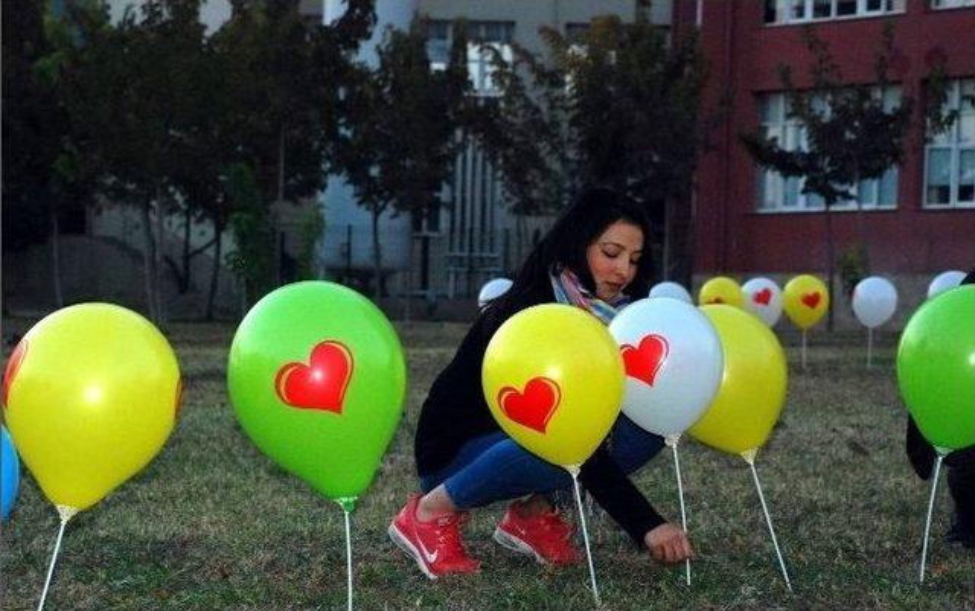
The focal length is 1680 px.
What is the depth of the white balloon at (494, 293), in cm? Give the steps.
Opposite edges: (477, 304), (512, 280)
Real size ~ 32.0 cm
Apparent size = sqrt((512 - 477)**2 + (304 - 280)**2) = 42 px
Distance = focal length * real size / apparent size = 1680 * 32.0 / 42 = 1280.0 cm
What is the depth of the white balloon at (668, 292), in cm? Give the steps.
Opposite edges: (648, 294), (692, 300)
Real size ~ 32.8 cm
Apparent size = sqrt((692 - 648)**2 + (300 - 294)**2) = 44 px
Distance = focal length * real size / apparent size = 1680 * 32.8 / 44 = 1252.4 cm
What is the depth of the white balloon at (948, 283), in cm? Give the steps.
Opposite edges: (926, 291), (967, 273)
Real size ~ 33.3 cm
Apparent size = sqrt((967 - 926)**2 + (291 - 273)**2) = 45 px
Distance = focal length * real size / apparent size = 1680 * 33.3 / 45 = 1243.2 cm
